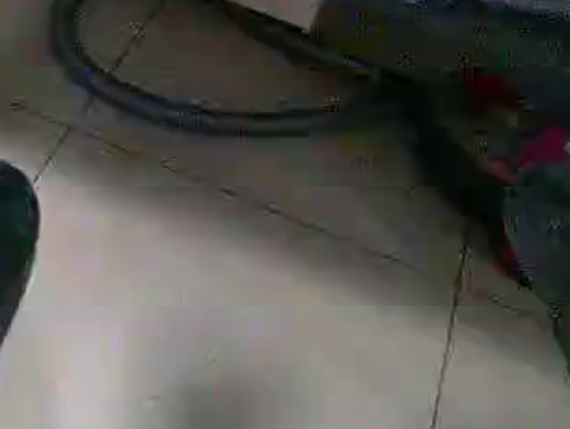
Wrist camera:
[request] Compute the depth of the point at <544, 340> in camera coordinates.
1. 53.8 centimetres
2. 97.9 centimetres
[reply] 2. 97.9 centimetres
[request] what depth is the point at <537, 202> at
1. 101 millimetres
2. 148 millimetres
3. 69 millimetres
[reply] 1. 101 millimetres
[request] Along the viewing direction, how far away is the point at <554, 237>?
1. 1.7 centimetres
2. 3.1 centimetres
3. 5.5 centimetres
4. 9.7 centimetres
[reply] 4. 9.7 centimetres
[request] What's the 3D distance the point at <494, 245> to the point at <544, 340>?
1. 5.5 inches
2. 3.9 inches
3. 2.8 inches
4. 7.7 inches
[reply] 1. 5.5 inches
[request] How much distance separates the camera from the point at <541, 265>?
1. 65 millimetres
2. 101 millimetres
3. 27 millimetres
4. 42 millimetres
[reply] 2. 101 millimetres
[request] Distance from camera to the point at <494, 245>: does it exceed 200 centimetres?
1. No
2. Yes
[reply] 1. No
